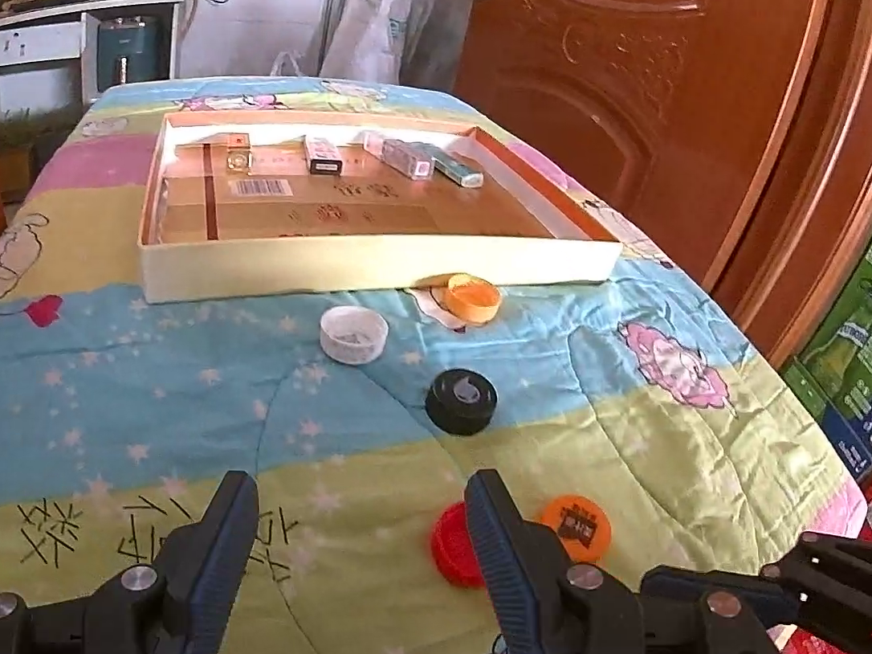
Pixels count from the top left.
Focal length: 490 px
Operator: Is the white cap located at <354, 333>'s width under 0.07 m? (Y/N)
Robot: Y.
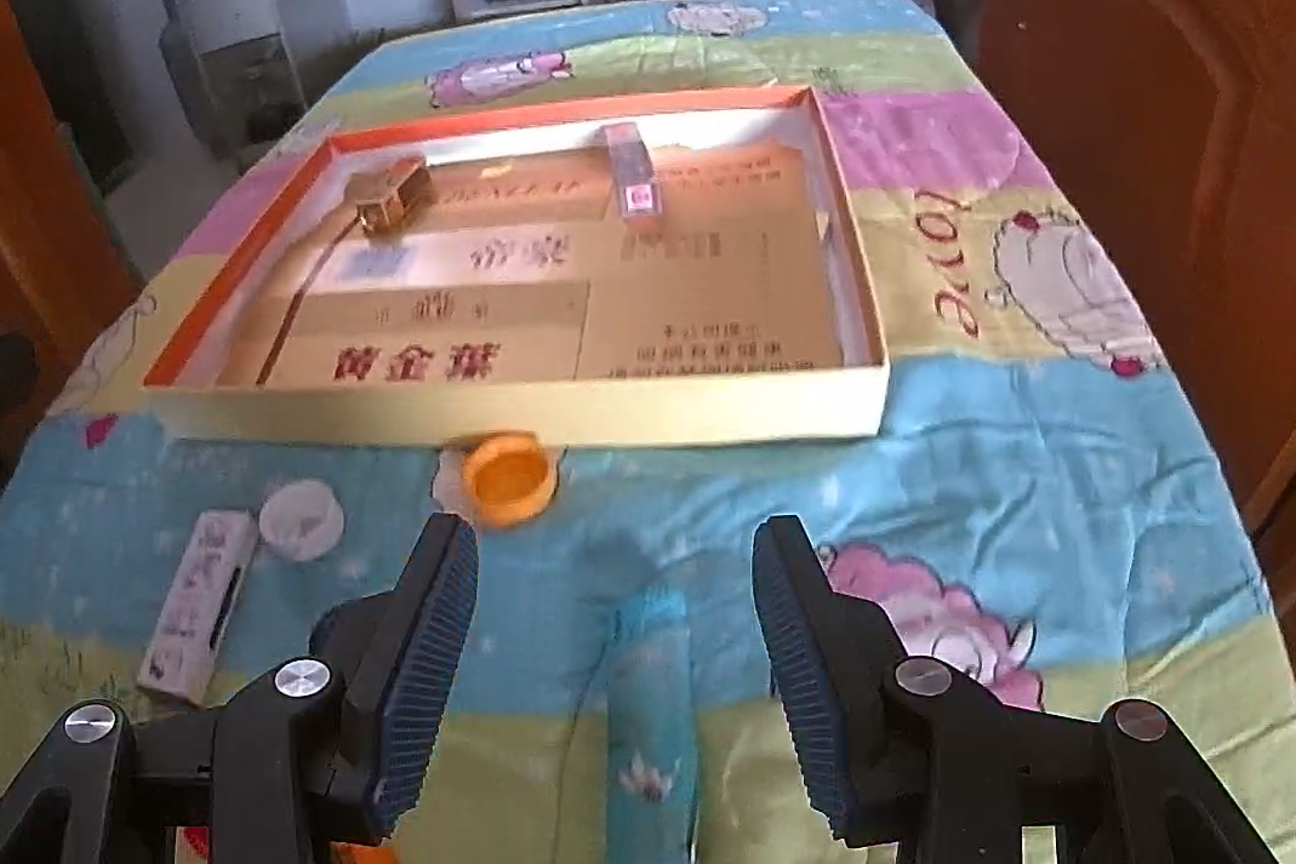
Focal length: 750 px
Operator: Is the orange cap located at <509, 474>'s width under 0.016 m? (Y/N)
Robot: N.
